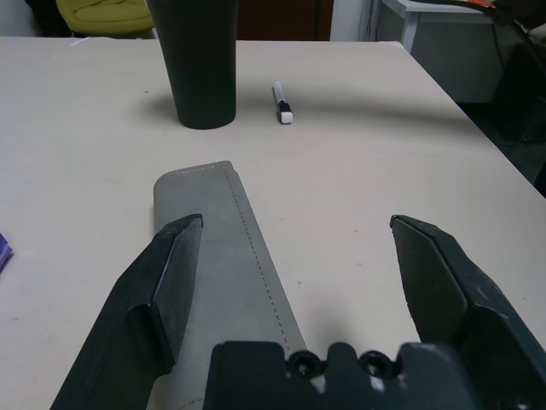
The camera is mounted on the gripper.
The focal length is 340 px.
[INFO] camera depth of the case at (x=227, y=255): 17 centimeters
[INFO] point (x=248, y=108)/point (x=34, y=265) closer to camera: point (x=34, y=265)
[INFO] distance camera to point (x=206, y=51): 29 centimeters
[INFO] estimated depth of point (x=109, y=180): 27 centimeters
[INFO] lens-to-point (x=279, y=107) distance: 36 centimeters
